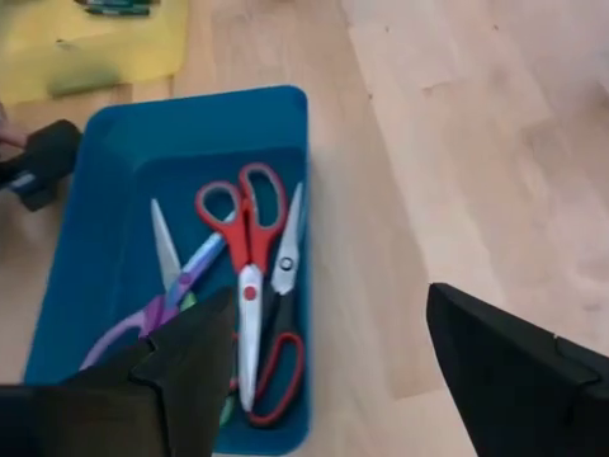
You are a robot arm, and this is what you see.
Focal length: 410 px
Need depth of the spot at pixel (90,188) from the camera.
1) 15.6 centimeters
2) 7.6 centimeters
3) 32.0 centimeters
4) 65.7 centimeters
3)
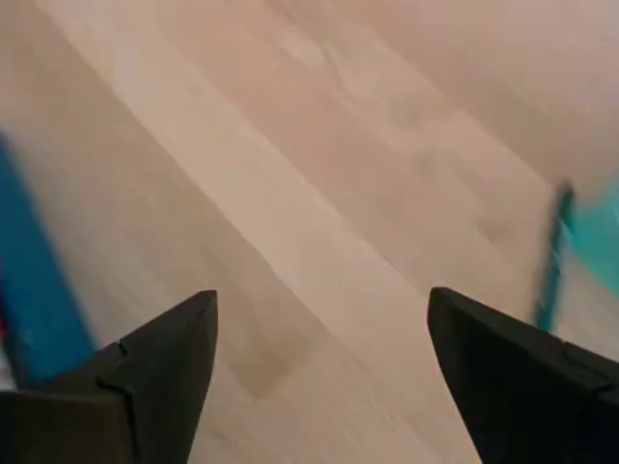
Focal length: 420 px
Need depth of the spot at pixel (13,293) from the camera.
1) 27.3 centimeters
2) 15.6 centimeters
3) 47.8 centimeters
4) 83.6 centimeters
2)
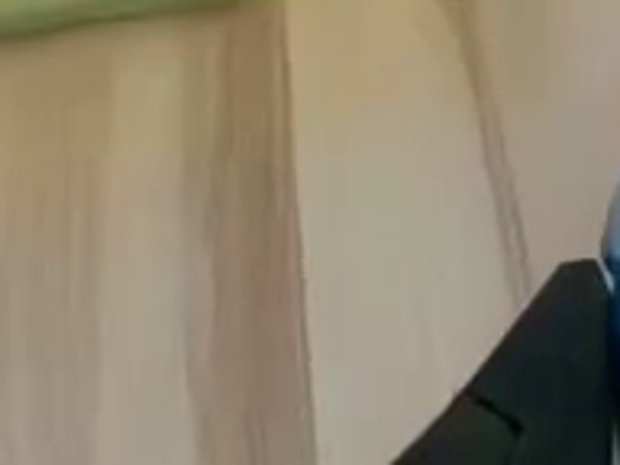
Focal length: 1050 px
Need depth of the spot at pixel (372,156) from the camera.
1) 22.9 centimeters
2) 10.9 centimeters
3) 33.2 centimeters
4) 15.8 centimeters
1)
